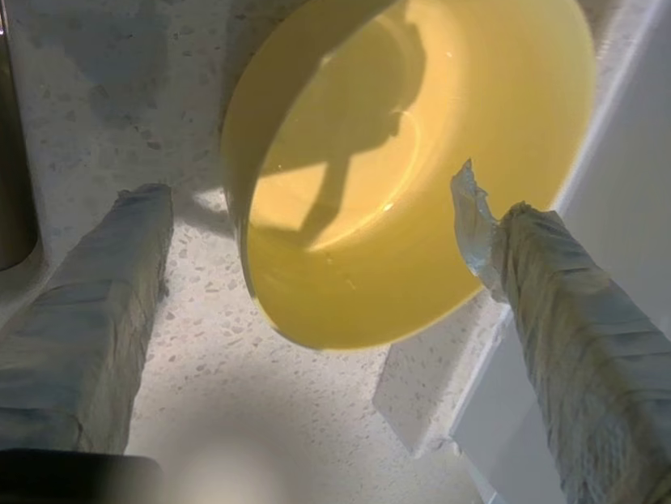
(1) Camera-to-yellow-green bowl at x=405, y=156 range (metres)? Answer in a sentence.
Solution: The distance between the lens and the yellow-green bowl at x=405, y=156 is 0.206 m.
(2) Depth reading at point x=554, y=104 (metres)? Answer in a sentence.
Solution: The camera sees point x=554, y=104 at a depth of 0.177 m.
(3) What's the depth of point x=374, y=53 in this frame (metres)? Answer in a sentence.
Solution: From where the picture was taken, point x=374, y=53 is about 0.175 m away.
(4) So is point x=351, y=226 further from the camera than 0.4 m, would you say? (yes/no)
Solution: No
